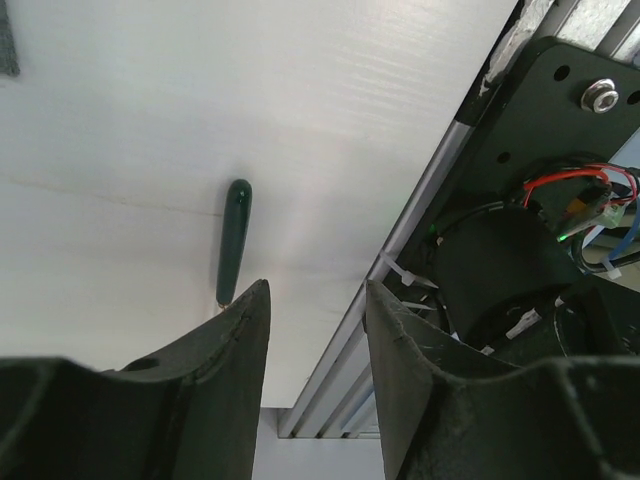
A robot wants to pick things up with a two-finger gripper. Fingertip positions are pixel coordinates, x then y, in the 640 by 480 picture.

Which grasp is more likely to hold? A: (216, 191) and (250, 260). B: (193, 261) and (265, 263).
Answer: B

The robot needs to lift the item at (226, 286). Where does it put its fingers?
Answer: [[199, 239], [264, 246]]

